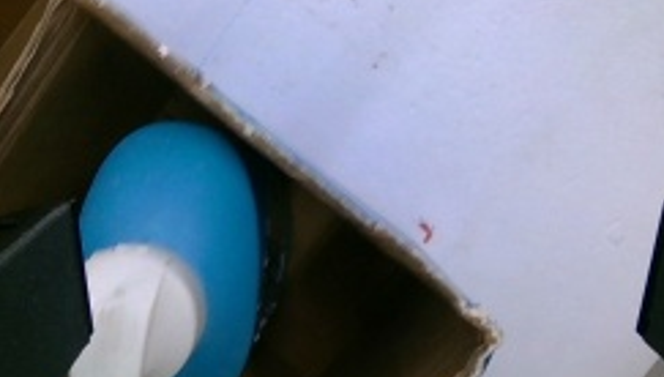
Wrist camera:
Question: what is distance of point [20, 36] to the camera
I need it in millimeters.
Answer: Looks like 318 mm.

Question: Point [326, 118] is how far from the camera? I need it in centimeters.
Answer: I'd estimate 32.2 cm.

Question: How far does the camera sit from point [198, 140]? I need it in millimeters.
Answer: Its depth is about 167 mm.

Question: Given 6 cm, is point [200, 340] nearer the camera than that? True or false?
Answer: false

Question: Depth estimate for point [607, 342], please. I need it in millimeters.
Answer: Its depth is about 329 mm.

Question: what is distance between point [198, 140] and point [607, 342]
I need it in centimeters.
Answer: Roughly 26.9 cm.

